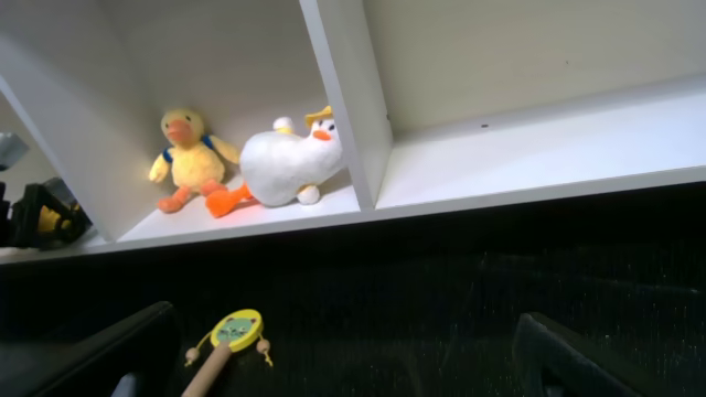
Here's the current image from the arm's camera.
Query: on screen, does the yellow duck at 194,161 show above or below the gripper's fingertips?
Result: In the photo, the yellow duck at 194,161 is above the gripper's fingertips.
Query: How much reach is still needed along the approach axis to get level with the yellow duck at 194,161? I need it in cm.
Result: Looks like 27.4 centimeters.
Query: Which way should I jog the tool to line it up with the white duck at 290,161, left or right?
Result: The white duck at 290,161? left.
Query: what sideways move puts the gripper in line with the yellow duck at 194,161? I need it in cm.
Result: 19.2 centimeters left to line up with the yellow duck at 194,161.
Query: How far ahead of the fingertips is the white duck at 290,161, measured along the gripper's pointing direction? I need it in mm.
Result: Still 205 millimeters.
